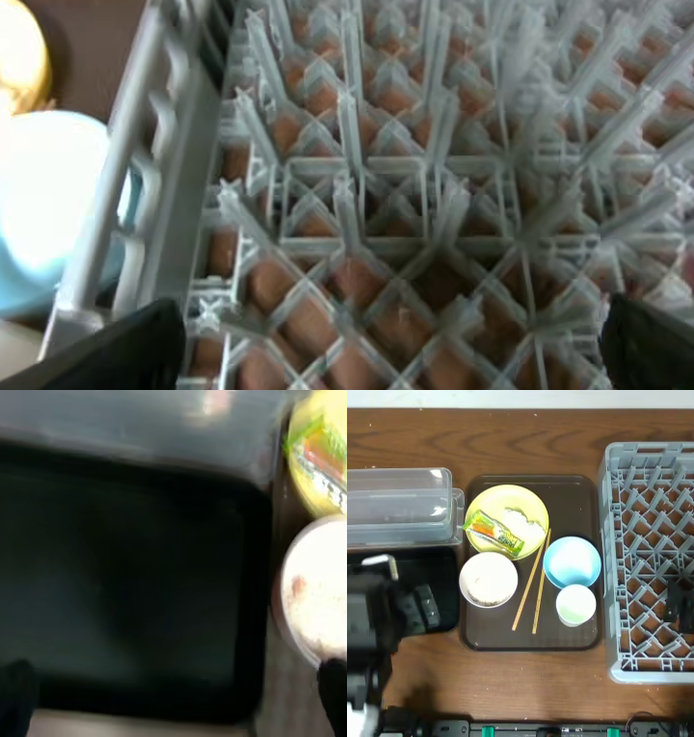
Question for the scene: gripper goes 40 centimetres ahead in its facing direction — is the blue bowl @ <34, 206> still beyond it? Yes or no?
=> No.
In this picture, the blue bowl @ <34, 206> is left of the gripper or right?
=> Left.
